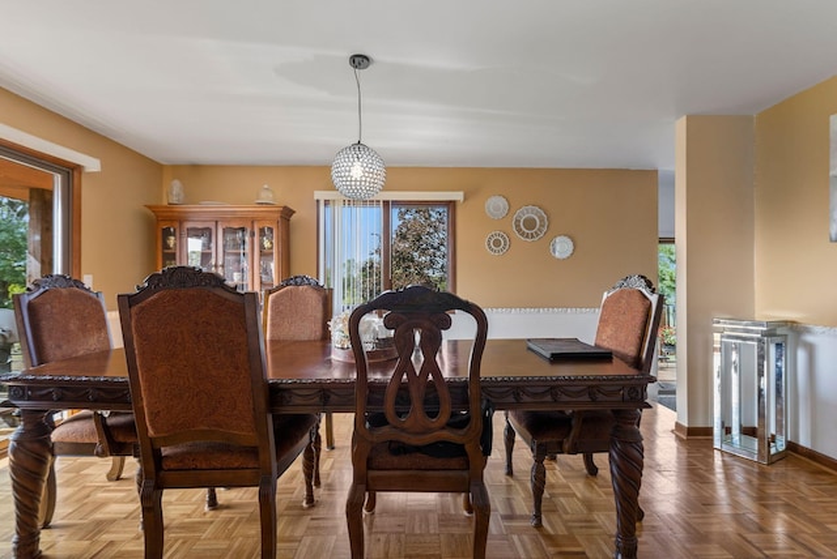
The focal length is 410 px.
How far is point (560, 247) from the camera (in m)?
4.28
